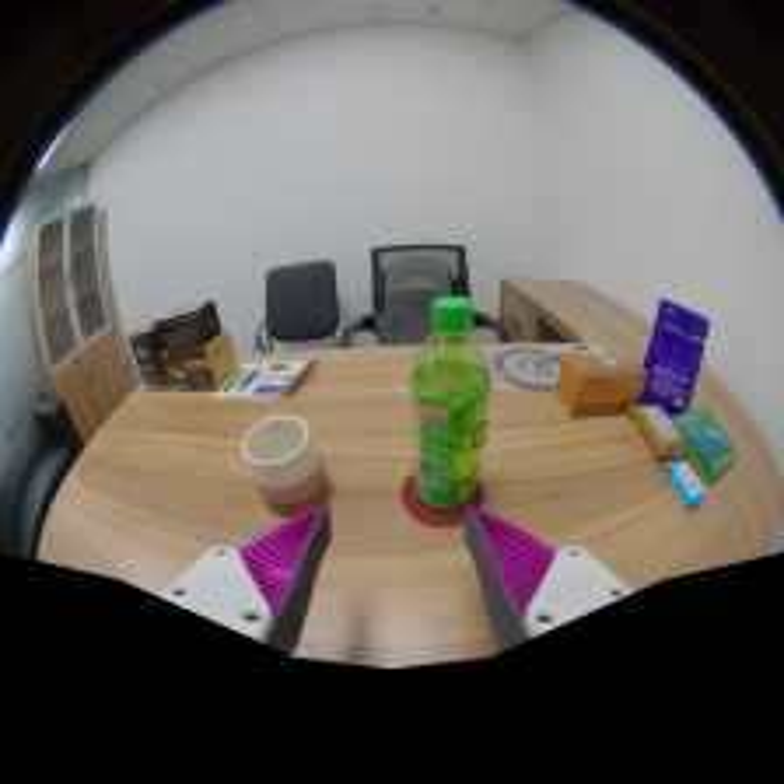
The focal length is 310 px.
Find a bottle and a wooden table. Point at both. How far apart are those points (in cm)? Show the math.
Bottle: at (446, 411), depth ≈ 22.8 cm
Wooden table: at (369, 561), depth ≈ 24.8 cm
Offset in the image plane ≈ 15.4 cm
Depth offset = 24.8 − 22.8 = 2.0 cm
Straight-line distance = √(offset in the image plane² + depth offset²) = √(15.4² + 2.0²) = 15.5 cm
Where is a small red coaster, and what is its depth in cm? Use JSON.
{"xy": [428, 516], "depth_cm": 28.7}
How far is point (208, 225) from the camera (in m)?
1.360
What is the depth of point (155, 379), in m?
0.532
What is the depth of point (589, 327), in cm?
72.9
